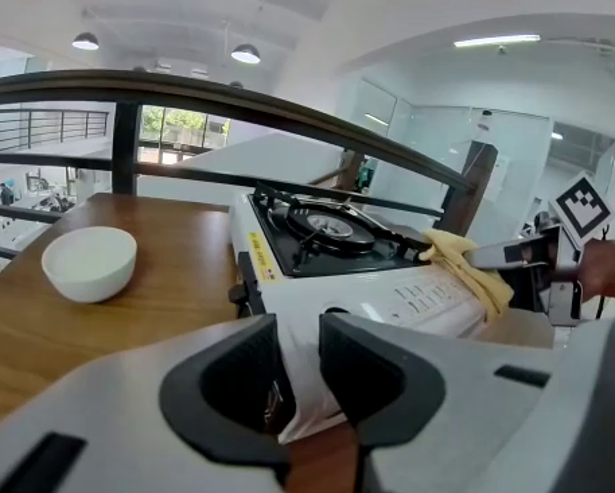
The estimated depth of the stove at (x=326, y=240) from the camera is 0.23 m.
The camera sees the surface at (x=133, y=319) at a depth of 0.16 m.
Out of the surface at (x=302, y=148) and the surface at (x=454, y=270), closest to the camera is the surface at (x=454, y=270).
Of the surface at (x=401, y=70) and the surface at (x=256, y=163), the more remote from the camera is the surface at (x=401, y=70).
